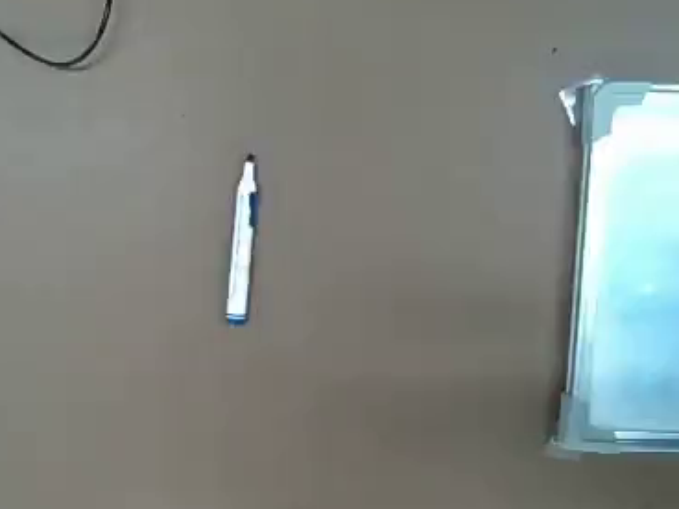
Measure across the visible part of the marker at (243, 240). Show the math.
True span ≈ 13.7 cm
Edge pixels: (235, 325), (251, 156)
Apparent span = √((251 − 235)² + (325 − 156)²) = 170 px
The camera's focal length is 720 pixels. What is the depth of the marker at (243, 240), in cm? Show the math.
Depth = focal length × true span / apparent span = 720 × 13.7 / 170 = 58.0 cm
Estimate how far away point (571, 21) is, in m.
0.559
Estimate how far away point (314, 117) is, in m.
0.574
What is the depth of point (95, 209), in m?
0.588
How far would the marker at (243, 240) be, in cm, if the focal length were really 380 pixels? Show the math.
Depth = focal length × true span / apparent span = 380 × 13.7 / 170 = 30.6 cm
